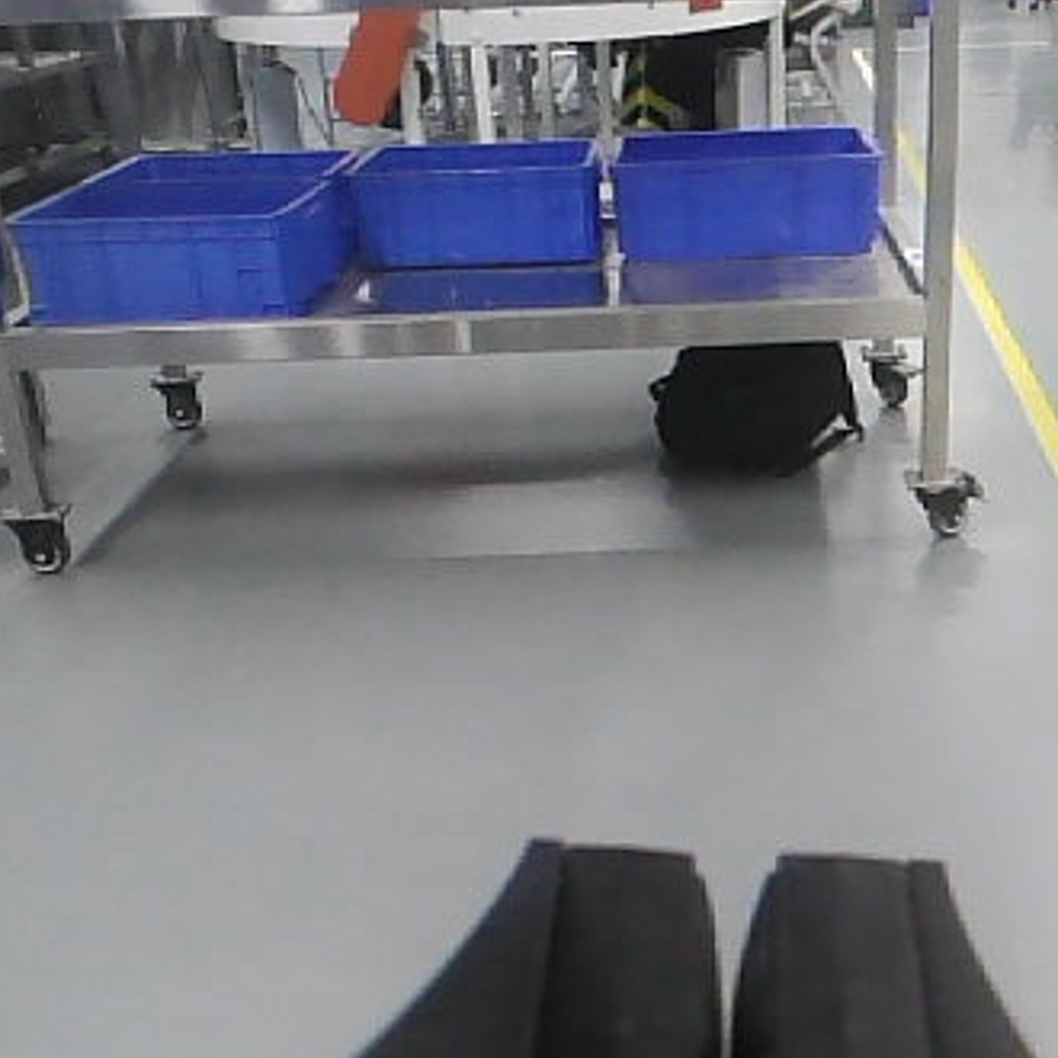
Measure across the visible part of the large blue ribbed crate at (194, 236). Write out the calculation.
Physical span ≈ 52.1 cm
Edge pixels: (21, 243), (351, 230)
Apparent span = √((351 - 21)² + (243 - 230)²) = 330 px
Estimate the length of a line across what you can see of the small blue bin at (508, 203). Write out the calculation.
Physical span ≈ 40.2 cm
Edge pixels: (358, 208), (598, 201)
Apparent span = √((598 - 358)² + (208 - 201)²) = 240 px
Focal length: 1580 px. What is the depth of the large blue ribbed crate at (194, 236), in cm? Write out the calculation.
Distance = focal length · physical span / apparent span = 1580 · 52.1 / 330 = 249.4 cm
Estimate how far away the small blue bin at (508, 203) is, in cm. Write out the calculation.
Distance = focal length · physical span / apparent span = 1580 · 40.2 / 240 = 264.7 cm
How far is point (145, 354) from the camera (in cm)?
235.0
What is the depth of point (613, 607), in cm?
228.8
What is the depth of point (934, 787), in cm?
183.4
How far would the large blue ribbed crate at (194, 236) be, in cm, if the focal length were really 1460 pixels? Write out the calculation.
Distance = focal length · physical span / apparent span = 1460 · 52.1 / 330 = 230.5 cm
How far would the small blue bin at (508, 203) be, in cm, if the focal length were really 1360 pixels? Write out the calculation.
Distance = focal length · physical span / apparent span = 1360 · 40.2 / 240 = 227.8 cm
